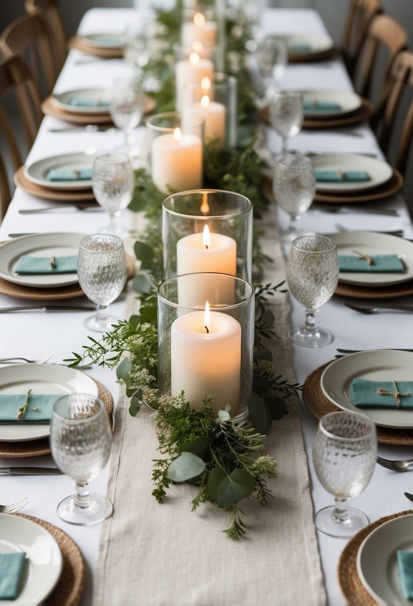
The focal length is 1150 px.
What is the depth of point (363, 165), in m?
2.925
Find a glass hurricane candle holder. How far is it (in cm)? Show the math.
Location: (206, 340)
Endpoints: (198, 273), (216, 414)
Span in pixels = sqrt((216 - 198)^2 + (414 - 273)^2) = 142 px
Physical span ≈ 21.9 cm
Depth = focal length * physical span / span in pixels = 1150 * 21.9 / 142 = 177.4 cm
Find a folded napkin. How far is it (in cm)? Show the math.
Location: (375, 265)
Endpoints: (339, 262), (403, 264)
Span in pixels = sqrt((403 - 339)^2 + (264 - 262)^2) = 64 px
Physical span ≈ 13.2 cm
Depth = focal length * physical span / span in pixels = 1150 * 13.2 / 64 = 237.2 cm
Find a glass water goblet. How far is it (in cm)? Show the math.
Location: (81, 454)
Endpoints: (78, 393), (85, 523)
Span in pixels = sqrt((85 - 78)^2 + (523 - 393)^2) = 130 px
Physical span ≈ 17.9 cm
Depth = focal length * physical span / span in pixels = 1150 * 17.9 / 130 = 158.3 cm
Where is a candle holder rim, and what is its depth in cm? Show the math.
Location: (202, 308)
Endpoints: (157, 291), (254, 292)
Span in pixels = sqrt((254 - 157)^2 + (292 - 291)^2) = 97 px
Physical span ≈ 14.8 cm
Depth = focal length * physical span / span in pixels = 1150 * 14.8 / 97 = 175.5 cm
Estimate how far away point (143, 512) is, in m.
1.657
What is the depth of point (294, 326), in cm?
217.5
